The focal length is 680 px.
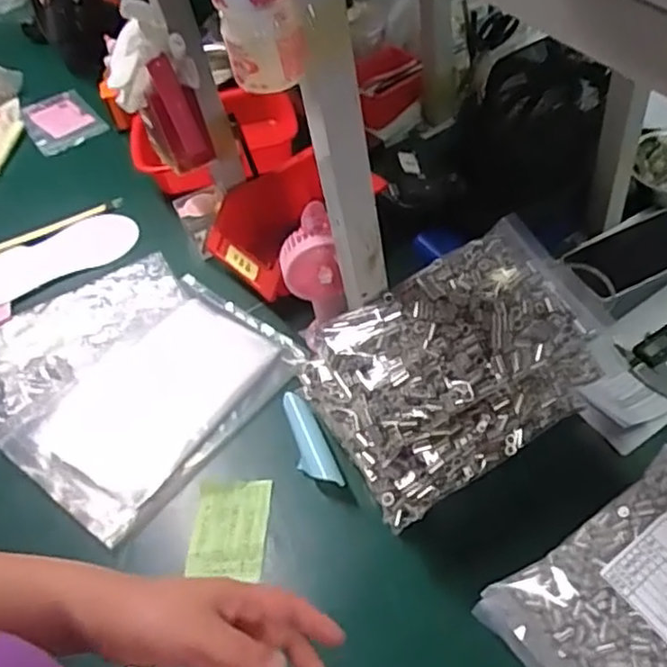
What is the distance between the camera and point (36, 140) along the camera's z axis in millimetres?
1231

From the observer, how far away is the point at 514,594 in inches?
19.44

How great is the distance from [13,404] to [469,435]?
1.685 ft

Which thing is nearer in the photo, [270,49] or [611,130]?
[270,49]

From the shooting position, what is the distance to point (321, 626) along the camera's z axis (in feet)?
1.491

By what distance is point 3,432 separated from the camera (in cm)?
76.1

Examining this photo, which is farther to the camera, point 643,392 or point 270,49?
point 643,392

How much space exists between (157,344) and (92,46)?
85.7 centimetres

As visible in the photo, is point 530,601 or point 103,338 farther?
point 103,338

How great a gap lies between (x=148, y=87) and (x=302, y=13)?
1.263ft

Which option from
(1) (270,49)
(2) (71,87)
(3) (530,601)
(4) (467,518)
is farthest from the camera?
(2) (71,87)

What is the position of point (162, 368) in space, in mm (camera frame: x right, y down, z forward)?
(-180, 37, 763)

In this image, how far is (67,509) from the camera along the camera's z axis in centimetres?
68.1

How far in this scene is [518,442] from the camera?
621 millimetres

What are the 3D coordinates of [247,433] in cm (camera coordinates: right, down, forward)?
(-8.3, 10.0, 70.0)

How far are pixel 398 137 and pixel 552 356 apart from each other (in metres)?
0.544

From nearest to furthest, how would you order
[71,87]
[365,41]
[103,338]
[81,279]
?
[103,338] < [81,279] < [365,41] < [71,87]

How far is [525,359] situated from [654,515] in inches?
6.01

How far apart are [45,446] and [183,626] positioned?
13.99 inches

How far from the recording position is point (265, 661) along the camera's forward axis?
416 mm

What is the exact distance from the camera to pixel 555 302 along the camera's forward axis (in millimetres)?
570

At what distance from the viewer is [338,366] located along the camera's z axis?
1.915ft

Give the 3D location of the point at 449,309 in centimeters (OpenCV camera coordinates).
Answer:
(9.9, -2.1, 56.8)
